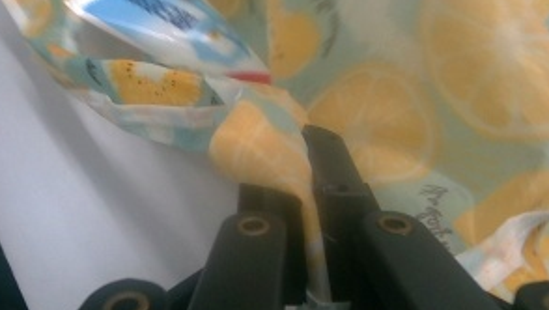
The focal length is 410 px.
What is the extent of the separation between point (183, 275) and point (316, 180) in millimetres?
133

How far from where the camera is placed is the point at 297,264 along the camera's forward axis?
79mm

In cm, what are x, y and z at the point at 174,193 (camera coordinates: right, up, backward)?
(-5.3, -2.0, -21.4)

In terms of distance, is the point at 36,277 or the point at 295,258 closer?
the point at 295,258

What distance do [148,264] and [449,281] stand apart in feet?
0.547

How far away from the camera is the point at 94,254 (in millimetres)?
197

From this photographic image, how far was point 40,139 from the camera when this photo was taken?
22.1cm

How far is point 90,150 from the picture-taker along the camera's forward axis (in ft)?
0.720

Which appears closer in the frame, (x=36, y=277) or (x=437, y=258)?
(x=437, y=258)

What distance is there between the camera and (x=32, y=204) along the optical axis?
0.673 ft

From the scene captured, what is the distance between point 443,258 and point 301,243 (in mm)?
27

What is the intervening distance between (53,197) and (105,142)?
0.126ft

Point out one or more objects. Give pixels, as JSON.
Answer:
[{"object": "packet", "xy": [167, 17]}]

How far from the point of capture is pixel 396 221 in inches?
2.83

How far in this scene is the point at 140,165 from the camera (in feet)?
0.719

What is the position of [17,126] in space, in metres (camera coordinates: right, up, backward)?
(-0.146, 0.017, -0.225)

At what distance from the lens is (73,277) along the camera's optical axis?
0.630 ft

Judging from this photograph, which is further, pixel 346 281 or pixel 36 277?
pixel 36 277
